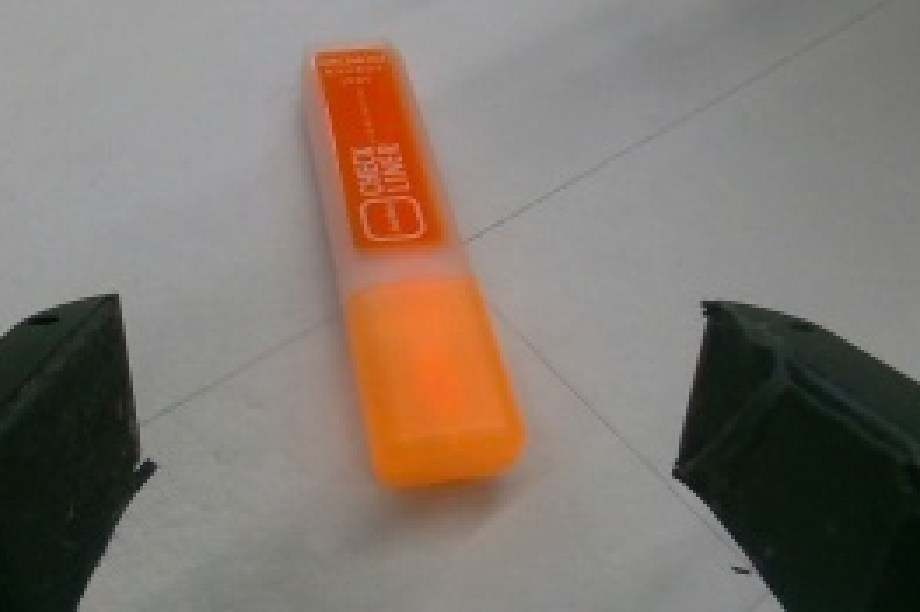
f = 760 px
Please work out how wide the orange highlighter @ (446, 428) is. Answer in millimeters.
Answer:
I'd say 25 millimeters.
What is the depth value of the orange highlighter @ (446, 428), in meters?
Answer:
Roughly 0.126 meters from the viewpoint.
